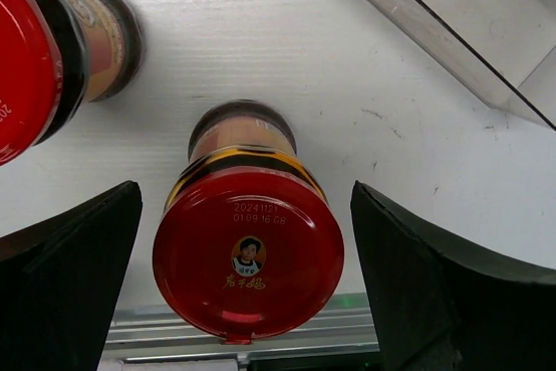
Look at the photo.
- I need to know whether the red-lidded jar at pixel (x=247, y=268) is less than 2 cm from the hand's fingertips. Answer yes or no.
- No.
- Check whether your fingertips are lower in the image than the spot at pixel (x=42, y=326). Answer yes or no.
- No.
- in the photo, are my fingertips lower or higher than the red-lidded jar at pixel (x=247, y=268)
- Higher.
